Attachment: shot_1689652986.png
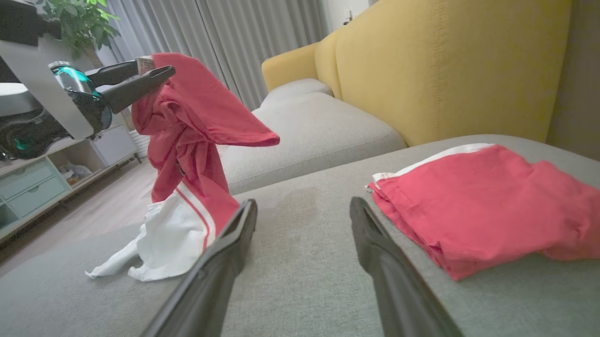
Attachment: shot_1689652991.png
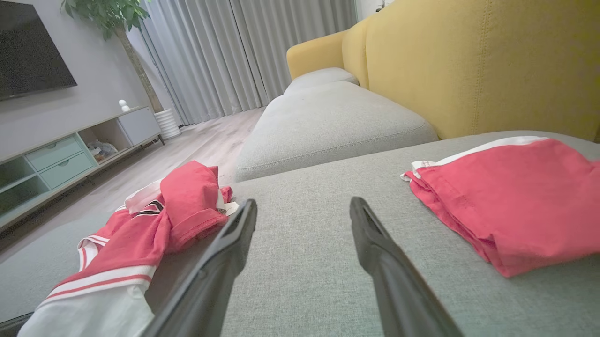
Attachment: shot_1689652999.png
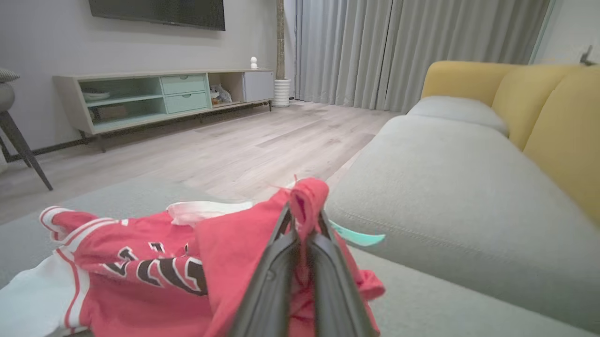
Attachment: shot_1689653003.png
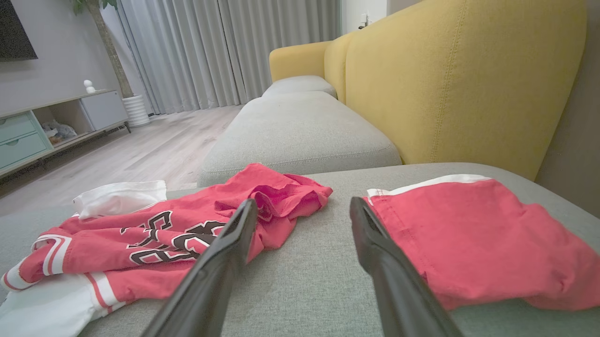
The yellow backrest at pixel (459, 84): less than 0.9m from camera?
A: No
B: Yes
B
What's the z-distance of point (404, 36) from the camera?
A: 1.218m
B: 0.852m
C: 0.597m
C
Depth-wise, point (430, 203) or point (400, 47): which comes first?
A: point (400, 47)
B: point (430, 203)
B
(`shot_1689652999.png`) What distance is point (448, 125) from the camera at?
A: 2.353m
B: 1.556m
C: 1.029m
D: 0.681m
C
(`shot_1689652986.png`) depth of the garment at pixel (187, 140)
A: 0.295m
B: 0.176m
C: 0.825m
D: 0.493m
A
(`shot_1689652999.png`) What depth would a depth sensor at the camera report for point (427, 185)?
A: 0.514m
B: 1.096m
A
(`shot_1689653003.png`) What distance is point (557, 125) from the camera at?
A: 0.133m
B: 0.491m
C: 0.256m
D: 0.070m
B
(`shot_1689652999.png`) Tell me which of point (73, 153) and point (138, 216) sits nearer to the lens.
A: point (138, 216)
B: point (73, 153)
A
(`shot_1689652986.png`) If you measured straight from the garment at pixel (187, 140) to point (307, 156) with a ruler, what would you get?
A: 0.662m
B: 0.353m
B
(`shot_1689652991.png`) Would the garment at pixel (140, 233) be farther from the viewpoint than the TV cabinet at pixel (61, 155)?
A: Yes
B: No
B
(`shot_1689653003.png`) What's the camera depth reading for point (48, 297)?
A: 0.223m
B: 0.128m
A
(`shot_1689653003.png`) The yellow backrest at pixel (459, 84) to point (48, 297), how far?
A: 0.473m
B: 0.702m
B
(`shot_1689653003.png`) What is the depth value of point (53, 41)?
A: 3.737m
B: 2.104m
B
